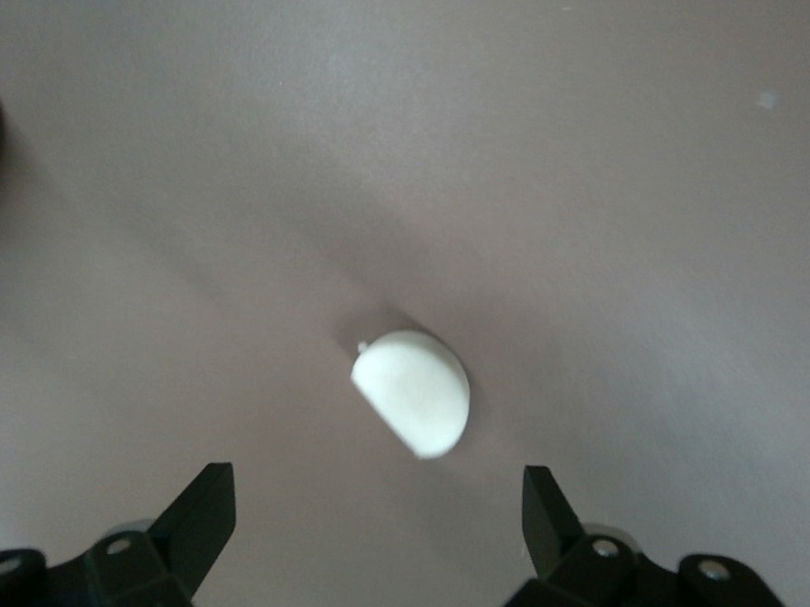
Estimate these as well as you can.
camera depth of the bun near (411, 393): 24 centimetres.
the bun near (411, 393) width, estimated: 6 centimetres.
